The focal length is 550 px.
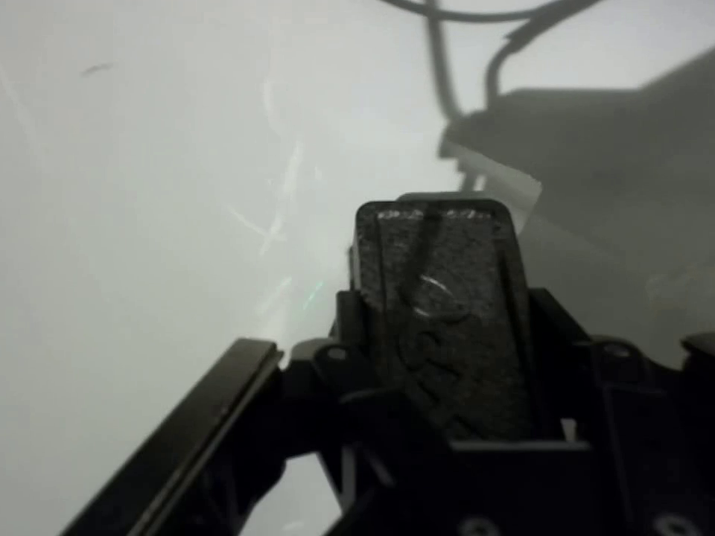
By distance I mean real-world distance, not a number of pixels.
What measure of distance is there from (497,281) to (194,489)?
0.11 metres

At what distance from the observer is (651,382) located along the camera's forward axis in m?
0.12

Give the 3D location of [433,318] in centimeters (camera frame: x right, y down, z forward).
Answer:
(2.1, 1.4, 15.6)

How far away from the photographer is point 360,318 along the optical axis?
143 mm

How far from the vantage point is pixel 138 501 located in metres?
0.08

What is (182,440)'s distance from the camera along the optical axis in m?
0.09

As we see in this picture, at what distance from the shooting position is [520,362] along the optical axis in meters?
0.15

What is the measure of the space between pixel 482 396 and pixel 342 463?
0.166 ft

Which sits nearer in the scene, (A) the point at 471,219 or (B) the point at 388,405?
(B) the point at 388,405

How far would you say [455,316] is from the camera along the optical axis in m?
0.16

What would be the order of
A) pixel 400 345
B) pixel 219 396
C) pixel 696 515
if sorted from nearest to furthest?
1. pixel 696 515
2. pixel 219 396
3. pixel 400 345

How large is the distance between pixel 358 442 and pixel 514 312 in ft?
0.26

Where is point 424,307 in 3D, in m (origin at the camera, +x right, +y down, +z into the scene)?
(0.019, 0.011, 0.157)

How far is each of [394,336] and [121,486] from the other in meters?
0.08

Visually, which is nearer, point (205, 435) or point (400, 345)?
point (205, 435)

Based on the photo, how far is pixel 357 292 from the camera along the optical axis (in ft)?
0.51

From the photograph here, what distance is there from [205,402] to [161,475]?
0.064 feet

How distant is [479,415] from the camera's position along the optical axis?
0.464 ft

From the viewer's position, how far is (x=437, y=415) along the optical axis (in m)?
0.14

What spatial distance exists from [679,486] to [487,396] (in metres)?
0.07

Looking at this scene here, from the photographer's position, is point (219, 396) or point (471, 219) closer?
point (219, 396)

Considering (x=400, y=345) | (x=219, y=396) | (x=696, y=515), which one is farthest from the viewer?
(x=400, y=345)

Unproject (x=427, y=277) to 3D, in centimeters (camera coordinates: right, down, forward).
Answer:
(2.1, 0.3, 16.3)
